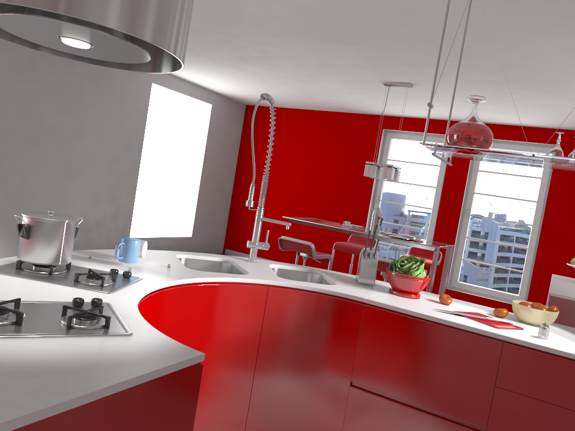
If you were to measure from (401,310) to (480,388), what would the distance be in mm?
440

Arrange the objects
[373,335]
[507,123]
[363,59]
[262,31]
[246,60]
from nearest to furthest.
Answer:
[373,335], [262,31], [363,59], [246,60], [507,123]

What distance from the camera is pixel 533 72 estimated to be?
13.6ft

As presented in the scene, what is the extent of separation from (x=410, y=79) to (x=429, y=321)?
137 inches

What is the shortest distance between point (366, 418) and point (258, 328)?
2.12 feet

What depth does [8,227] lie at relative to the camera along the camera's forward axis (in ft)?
17.2

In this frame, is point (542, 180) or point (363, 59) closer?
point (363, 59)

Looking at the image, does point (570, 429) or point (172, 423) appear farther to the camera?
point (570, 429)

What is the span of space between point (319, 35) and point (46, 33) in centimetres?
297

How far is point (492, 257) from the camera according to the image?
6706 millimetres

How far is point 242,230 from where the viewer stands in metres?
8.50

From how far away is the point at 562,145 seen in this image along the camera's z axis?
624cm

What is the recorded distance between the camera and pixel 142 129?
21.7 feet

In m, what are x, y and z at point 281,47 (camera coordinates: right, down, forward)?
(-0.06, -1.57, 4.66)

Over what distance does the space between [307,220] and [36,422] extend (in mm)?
4616

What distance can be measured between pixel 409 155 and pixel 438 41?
3.60 metres

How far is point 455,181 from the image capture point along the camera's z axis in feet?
22.5

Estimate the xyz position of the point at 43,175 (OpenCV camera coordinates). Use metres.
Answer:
(-2.69, -0.44, 5.49)

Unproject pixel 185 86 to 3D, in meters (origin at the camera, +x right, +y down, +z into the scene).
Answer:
(-1.47, -1.87, 7.18)

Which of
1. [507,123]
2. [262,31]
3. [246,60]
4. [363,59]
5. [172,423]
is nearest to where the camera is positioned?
[172,423]

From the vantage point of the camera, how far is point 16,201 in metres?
5.26

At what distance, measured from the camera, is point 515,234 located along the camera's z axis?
6.58m

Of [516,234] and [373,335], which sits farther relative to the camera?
[516,234]
